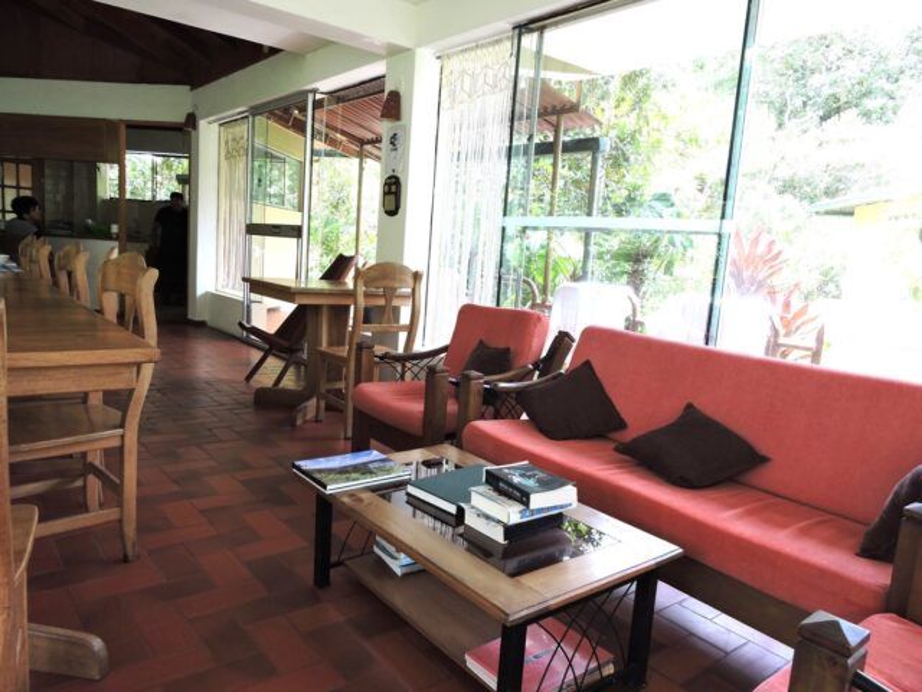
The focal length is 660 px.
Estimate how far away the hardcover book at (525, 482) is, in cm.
166.1
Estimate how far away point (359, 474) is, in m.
2.02
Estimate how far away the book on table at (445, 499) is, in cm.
180.5
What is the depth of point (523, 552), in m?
1.56
